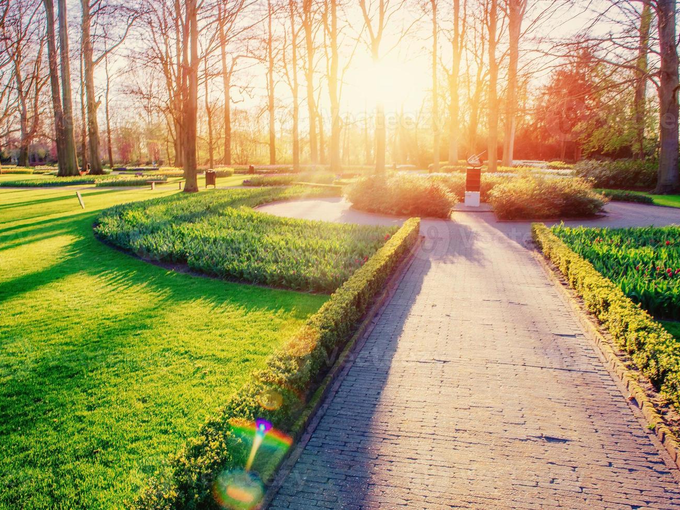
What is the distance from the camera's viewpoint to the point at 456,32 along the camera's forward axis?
27327 millimetres

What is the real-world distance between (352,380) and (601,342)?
293 centimetres

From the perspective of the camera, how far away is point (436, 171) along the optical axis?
2849cm

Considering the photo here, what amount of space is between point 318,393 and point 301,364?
314 millimetres

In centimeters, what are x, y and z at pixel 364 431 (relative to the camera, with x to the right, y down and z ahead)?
(20, 141, 374)

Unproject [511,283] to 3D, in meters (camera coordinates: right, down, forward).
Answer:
(2.80, 0.47, 7.74)

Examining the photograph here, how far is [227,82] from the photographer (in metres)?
31.1

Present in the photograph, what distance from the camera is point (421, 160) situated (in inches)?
1677

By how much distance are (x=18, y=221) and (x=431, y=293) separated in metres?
12.5

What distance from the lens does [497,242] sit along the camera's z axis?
1083cm

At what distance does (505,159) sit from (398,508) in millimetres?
28277

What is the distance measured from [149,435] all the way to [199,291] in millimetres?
3863

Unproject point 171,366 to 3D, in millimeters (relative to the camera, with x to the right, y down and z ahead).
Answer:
(-1708, 1124, 4658)

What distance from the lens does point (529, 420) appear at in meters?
3.87

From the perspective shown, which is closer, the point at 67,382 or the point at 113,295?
the point at 67,382

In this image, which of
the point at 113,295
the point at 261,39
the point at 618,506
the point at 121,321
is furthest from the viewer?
the point at 261,39

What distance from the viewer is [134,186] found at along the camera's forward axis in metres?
24.7

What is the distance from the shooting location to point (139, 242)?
9541 millimetres

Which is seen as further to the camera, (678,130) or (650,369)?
(678,130)

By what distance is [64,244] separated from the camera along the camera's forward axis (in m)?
10.5

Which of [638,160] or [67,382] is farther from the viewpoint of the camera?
[638,160]

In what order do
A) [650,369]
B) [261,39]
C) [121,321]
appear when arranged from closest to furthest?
[650,369], [121,321], [261,39]

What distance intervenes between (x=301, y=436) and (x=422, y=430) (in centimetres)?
96
